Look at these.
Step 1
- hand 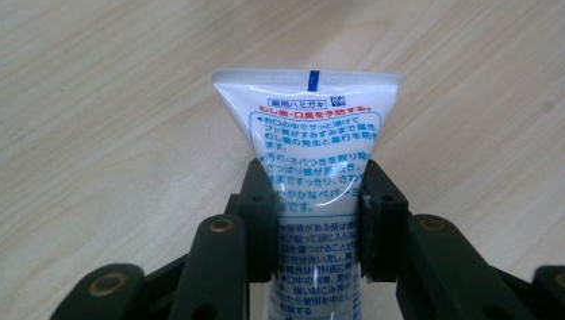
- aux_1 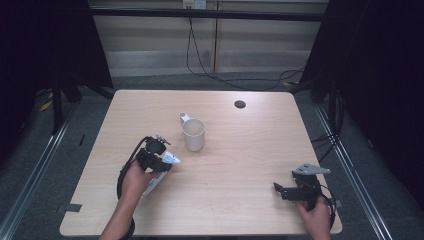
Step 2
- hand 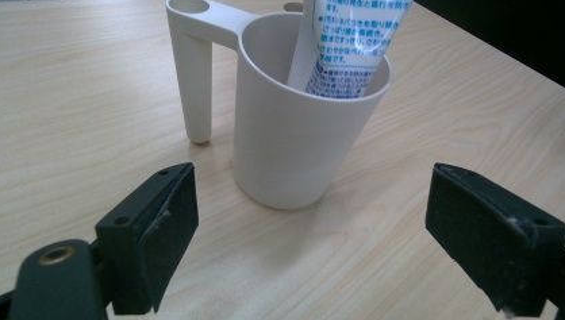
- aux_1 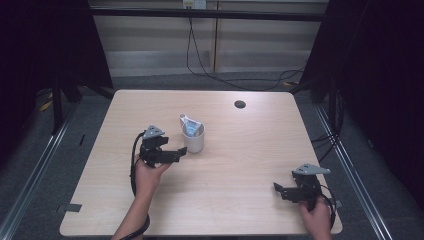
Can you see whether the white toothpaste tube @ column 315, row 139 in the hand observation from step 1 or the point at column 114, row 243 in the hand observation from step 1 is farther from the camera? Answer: point at column 114, row 243 in the hand observation from step 1
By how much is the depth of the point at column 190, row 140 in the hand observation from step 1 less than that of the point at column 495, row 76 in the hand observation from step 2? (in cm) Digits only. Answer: 24.0
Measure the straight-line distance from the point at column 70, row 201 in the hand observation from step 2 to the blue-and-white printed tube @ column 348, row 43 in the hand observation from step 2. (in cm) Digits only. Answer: 17.5
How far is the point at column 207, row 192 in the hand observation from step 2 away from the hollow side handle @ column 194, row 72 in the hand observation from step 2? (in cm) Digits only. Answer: 7.6
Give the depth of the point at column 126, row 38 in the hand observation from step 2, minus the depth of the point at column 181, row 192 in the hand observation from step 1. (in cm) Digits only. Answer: 14.5
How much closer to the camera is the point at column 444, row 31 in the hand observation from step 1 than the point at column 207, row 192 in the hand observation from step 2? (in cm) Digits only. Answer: 3.4
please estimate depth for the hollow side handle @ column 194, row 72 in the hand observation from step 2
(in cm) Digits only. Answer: 16.4
